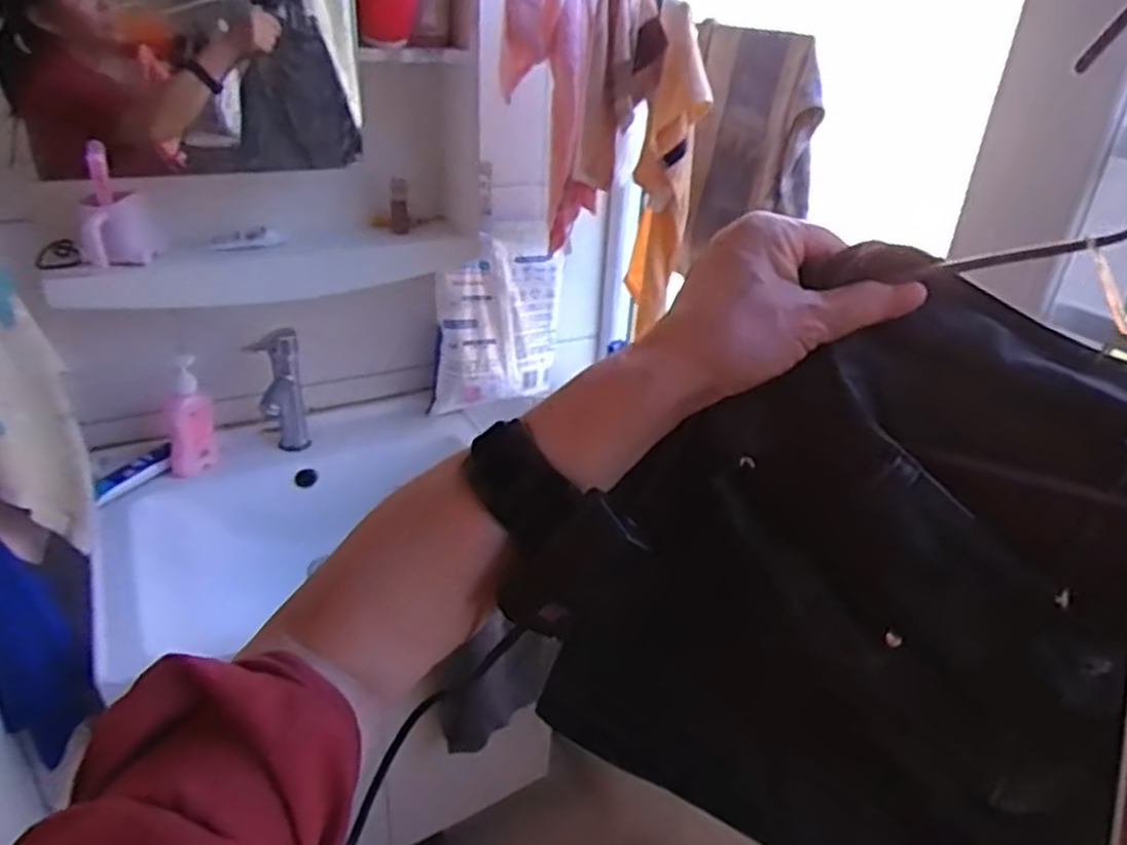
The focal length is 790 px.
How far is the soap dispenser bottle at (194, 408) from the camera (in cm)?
115.4
